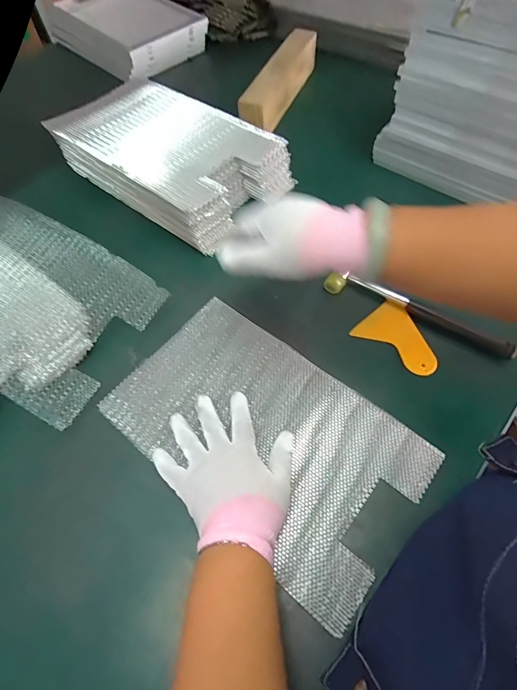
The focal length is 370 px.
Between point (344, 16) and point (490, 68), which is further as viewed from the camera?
point (344, 16)

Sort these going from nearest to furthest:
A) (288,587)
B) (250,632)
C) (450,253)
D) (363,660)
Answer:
1. (363,660)
2. (250,632)
3. (450,253)
4. (288,587)

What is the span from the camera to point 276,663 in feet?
0.872

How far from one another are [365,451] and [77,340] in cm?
34.9

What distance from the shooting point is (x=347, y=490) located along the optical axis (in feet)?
1.242

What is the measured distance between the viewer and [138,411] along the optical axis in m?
0.426

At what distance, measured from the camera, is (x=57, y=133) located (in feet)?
1.908

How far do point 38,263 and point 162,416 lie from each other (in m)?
0.248

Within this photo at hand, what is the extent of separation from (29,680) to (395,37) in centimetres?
106.7

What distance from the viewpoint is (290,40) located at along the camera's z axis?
2.317ft

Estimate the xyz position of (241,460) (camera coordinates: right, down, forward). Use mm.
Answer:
(-17, 114, 367)

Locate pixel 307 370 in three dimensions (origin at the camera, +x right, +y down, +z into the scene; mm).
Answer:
(58, 30, 442)

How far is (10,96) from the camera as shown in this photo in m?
0.999

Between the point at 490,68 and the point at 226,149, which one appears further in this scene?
the point at 226,149

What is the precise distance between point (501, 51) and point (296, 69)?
39.4cm

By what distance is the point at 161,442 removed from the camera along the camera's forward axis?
40.8cm

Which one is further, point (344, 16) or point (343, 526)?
point (344, 16)

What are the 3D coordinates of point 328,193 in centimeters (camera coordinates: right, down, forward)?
(17.6, -38.4, 94.4)

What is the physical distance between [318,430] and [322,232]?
21.1 centimetres

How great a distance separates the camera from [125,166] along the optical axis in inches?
20.85

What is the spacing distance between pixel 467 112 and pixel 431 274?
32.5cm

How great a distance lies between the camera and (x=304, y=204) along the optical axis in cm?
34.1

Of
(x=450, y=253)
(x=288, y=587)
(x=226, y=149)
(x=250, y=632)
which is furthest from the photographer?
(x=226, y=149)
